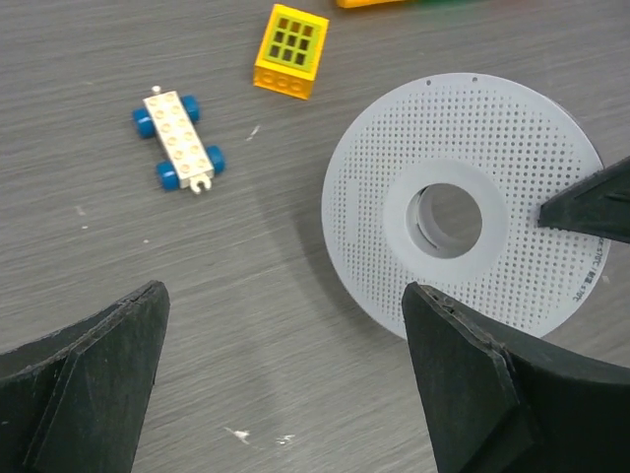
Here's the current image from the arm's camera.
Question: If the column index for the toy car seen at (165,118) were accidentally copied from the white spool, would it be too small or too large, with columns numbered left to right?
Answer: too large

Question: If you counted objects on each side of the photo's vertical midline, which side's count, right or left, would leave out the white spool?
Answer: left

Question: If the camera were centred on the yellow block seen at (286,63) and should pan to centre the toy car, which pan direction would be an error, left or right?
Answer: right

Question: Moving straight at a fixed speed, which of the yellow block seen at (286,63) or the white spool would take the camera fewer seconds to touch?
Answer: the white spool

